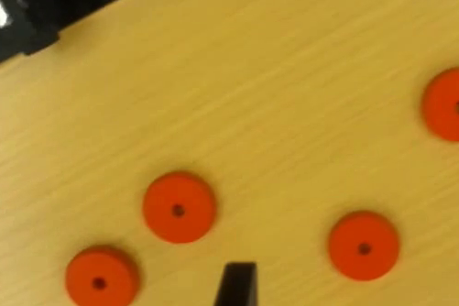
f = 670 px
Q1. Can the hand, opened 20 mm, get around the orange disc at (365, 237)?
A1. no

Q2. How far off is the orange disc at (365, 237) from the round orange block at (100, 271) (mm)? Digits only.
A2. 138

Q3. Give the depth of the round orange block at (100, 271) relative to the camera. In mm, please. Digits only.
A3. 348

